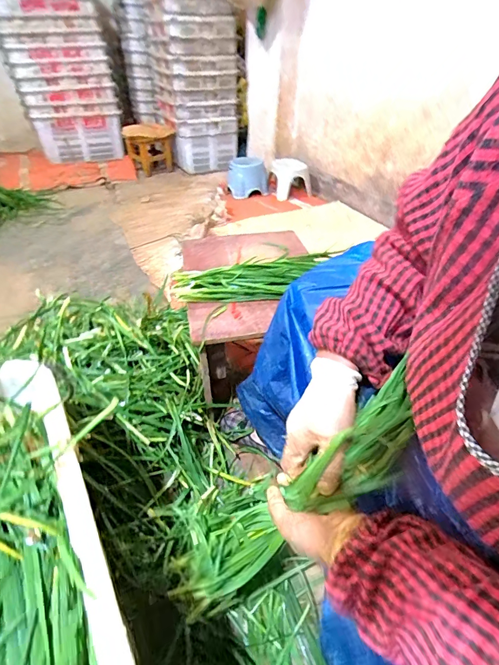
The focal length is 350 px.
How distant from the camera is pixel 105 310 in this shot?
83.4 cm

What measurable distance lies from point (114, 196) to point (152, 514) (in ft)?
5.755

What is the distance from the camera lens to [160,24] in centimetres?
179.3

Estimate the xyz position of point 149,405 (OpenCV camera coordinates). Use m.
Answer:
(-0.203, 0.147, 0.711)

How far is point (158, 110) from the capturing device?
2136mm

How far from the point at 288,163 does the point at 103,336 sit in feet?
5.425

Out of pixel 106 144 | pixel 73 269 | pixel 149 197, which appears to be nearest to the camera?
pixel 73 269

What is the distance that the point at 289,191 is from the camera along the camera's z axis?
194.2 centimetres

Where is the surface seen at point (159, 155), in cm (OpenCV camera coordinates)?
(-55.8, -110.0, 218.6)

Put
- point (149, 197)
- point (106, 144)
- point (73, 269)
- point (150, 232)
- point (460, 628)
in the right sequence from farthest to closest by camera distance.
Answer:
point (106, 144), point (149, 197), point (150, 232), point (73, 269), point (460, 628)

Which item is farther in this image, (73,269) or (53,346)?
(73,269)

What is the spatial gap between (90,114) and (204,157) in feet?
2.301

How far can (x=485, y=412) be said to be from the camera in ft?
0.629

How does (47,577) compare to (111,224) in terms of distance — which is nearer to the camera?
(47,577)

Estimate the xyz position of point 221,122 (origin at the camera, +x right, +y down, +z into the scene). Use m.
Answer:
(-0.162, -1.197, 2.004)

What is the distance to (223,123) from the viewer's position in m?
2.016

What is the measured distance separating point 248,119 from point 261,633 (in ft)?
7.793

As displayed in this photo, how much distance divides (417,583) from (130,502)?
531mm

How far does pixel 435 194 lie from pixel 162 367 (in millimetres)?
578

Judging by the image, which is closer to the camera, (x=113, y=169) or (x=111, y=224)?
(x=111, y=224)

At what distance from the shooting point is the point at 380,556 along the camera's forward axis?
0.967 feet

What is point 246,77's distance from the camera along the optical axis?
2.023 metres

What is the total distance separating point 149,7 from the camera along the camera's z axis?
6.033 ft
